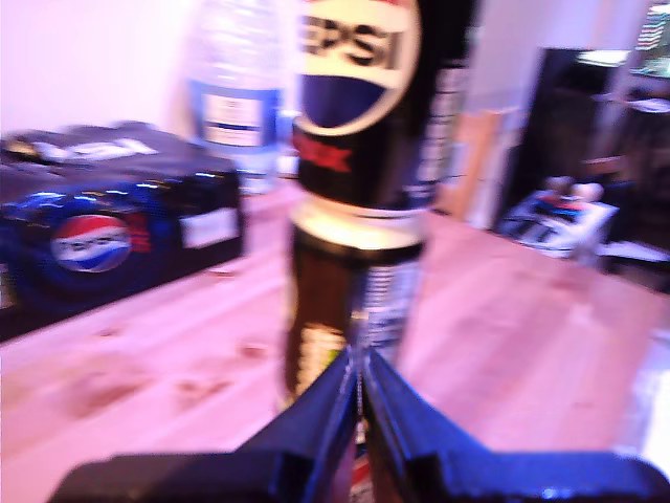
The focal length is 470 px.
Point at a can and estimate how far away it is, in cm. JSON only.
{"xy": [384, 68], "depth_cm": 15.5}
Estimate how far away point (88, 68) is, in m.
0.651
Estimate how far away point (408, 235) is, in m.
0.192
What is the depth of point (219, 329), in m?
0.480
